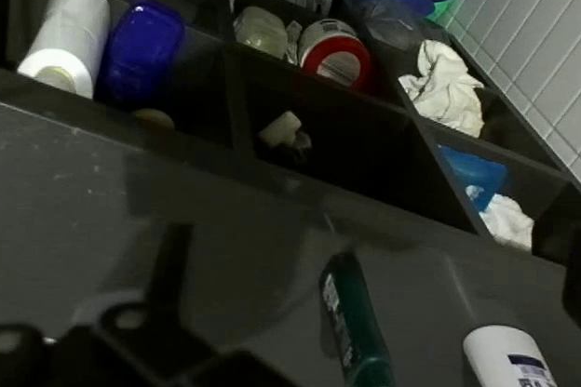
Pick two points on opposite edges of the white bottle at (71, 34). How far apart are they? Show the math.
Physical size ≈ 5.6 cm
Edge pixels: (42, 23), (103, 47)
Size in pixels = √((103 − 42)² + (47 − 23)²) = 66 px
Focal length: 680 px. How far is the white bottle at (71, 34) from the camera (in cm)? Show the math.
Distance from the camera = focal length × physical size ÷ size in pixels = 680 × 5.6 ÷ 66 = 57.7 cm
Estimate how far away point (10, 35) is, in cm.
73.3
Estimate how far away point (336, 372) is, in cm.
64.8
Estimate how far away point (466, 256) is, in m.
0.59
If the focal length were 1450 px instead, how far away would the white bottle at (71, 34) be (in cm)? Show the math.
Distance from the camera = focal length × physical size ÷ size in pixels = 1450 × 5.6 ÷ 66 = 123.0 cm
